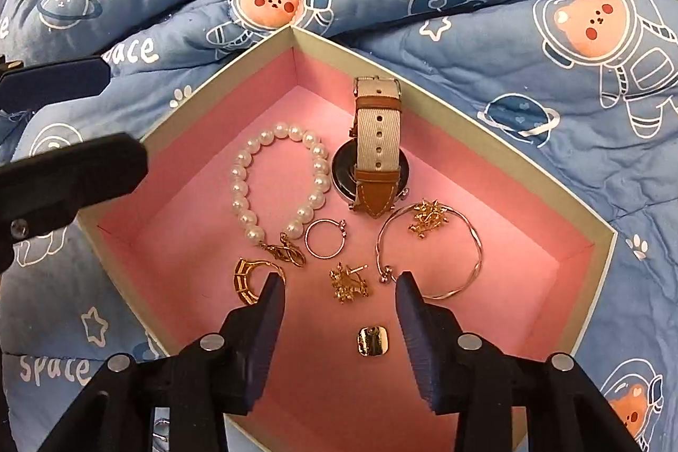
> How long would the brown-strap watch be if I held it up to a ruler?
It's 6 cm long.
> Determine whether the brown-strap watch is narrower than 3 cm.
yes
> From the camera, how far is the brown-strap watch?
The camera is 12 cm from the brown-strap watch.
